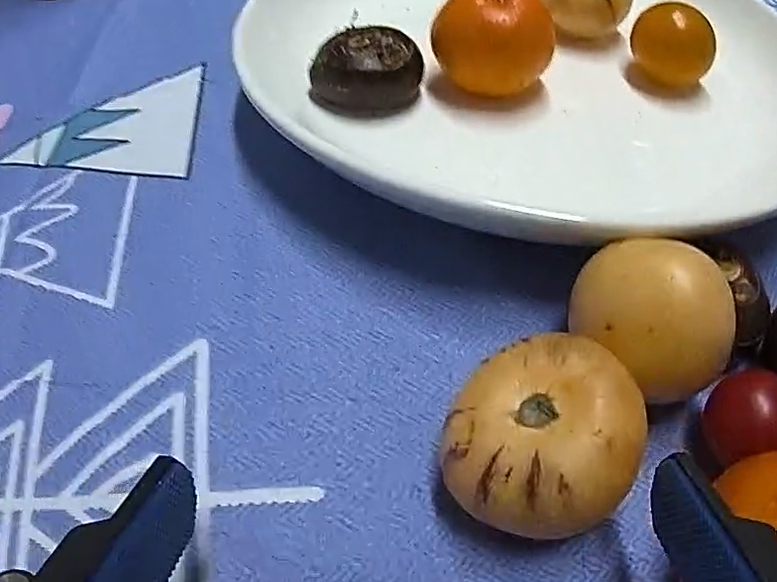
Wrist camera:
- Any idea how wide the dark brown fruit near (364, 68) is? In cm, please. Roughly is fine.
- I'd estimate 4 cm.
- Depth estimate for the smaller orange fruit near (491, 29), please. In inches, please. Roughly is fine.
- That's 8 in.
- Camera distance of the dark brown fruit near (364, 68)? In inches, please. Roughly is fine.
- The dark brown fruit near (364, 68) sits about 8 in away.
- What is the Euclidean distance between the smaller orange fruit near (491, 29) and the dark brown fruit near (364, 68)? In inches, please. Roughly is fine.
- approx 2 in
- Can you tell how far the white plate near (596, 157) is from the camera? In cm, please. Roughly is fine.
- Approximately 21 cm.
